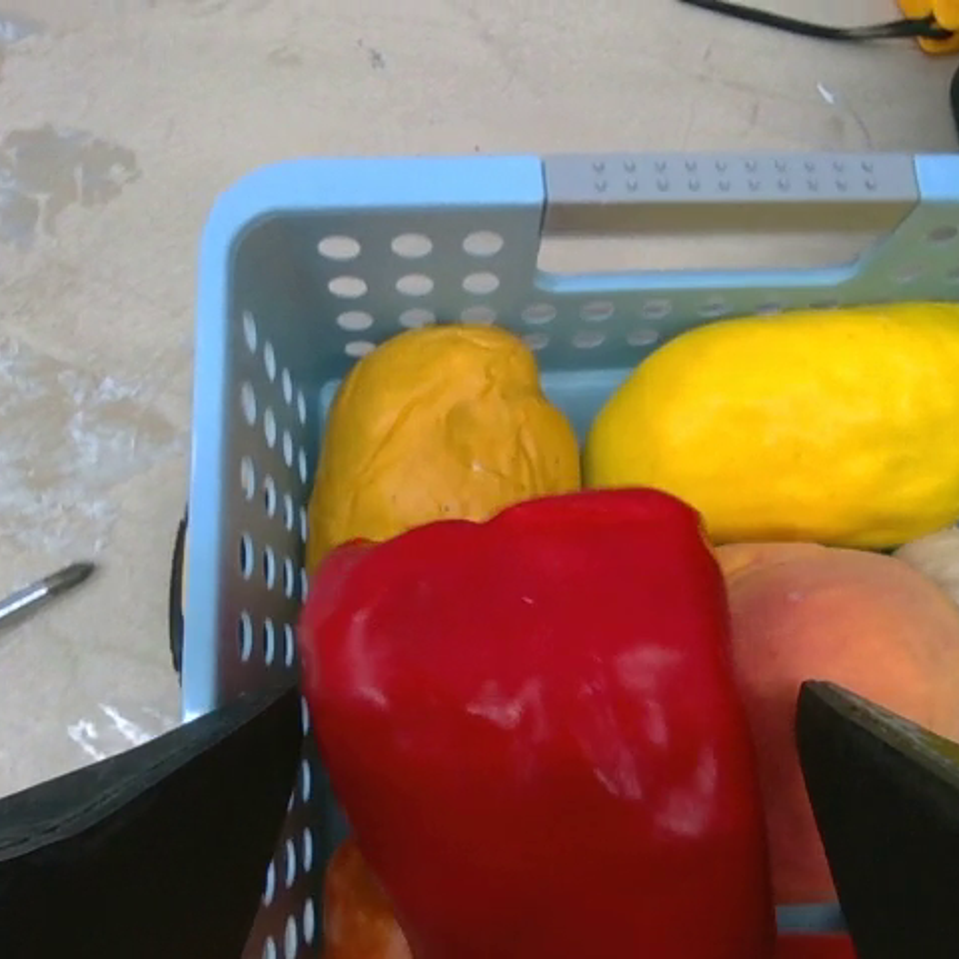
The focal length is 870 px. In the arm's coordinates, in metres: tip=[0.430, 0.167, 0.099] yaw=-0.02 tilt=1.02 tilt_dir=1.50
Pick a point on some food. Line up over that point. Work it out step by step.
Food: at (522, 690)
Spot straight below the gripper: (539, 704)
Offset right in the image: about -0.005 m
Offset up in the image: about 0.001 m
Image right, in the arm's axes = (cos(yaw), sin(yaw)) = (cos(-0.02), sin(-0.02)) = (1.000, -0.020)
Image up, in the arm's axes = (-sin(yaw), cos(yaw)) = (0.020, 1.000)
Move = offset right * image right + offset up * image up = -0.005 * (1.000, -0.020) + 0.001 * (0.020, 1.000) = (-0.005, 0.001) m
New position = tip + move = (0.430, 0.167) + (-0.005, 0.001) = (0.425, 0.168) m
Distance to move = sqrt((-0.005)^2 + 0.001^2) = 0.005 m
Lined up before moving (within 0.02 m)? 0.005 < 0.02, so yes
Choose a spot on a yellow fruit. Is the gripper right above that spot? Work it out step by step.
Yellow fruit: at (834, 424)
Spot straight below the gripper: (539, 704)
Offset right in the image: about 0.069 m
Offset up in the image: about 0.062 m
Image right, in the arm's axes = (cos(yaw), sin(yaw)) = (cos(-0.02), sin(-0.02)) = (1.000, -0.020)
Image up, in the arm's axes = (-sin(yaw), cos(yaw)) = (0.020, 1.000)
Move = offset right * image right + offset up * image up = 0.069 * (1.000, -0.020) + 0.062 * (0.020, 1.000) = (0.070, 0.061) m
New position = tip + move = (0.430, 0.167) + (0.070, 0.061) = (0.500, 0.228) m
Distance to move = sqrt(0.070^2 + 0.061^2) = 0.093 m
Lined up (within 0.02 m)? 0.093 >= 0.02, so no
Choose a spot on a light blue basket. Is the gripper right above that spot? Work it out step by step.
Light blue basket: at (358, 248)
Spot straight below the gripper: (539, 704)
Offset right in the image: about -0.037 m
Offset up in the image: about 0.091 m
Image right, in the arm's axes = (cos(yaw), sin(yaw)) = (cos(-0.02), sin(-0.02)) = (1.000, -0.020)
Image up, in the arm's axes = (-sin(yaw), cos(yaw)) = (0.020, 1.000)
Move = offset right * image right + offset up * image up = -0.037 * (1.000, -0.020) + 0.091 * (0.020, 1.000) = (-0.035, 0.092) m
New position = tip + move = (0.430, 0.167) + (-0.035, 0.092) = (0.395, 0.259) m
Distance to move = sqrt((-0.035)^2 + 0.092^2) = 0.098 m
Lined up (within 0.02 m)? 0.098 >= 0.02, so no
